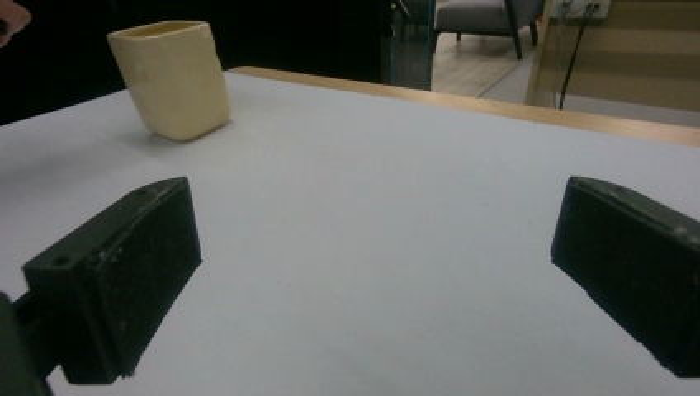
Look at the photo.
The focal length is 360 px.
Input: how far is the surface at 494,159 from the surface at 250,330 in real life
Output: 24.6 centimetres
Input: How far is the surface at 444,50 from me, looking through this camera?
Output: 353.2 centimetres
Input: Is the surface at 250,330 nearer the camera than the surface at 492,84 is? True or false?
Output: true
Input: How far is it from the surface at 444,50 over to the surface at 68,212?
Output: 374.1 centimetres
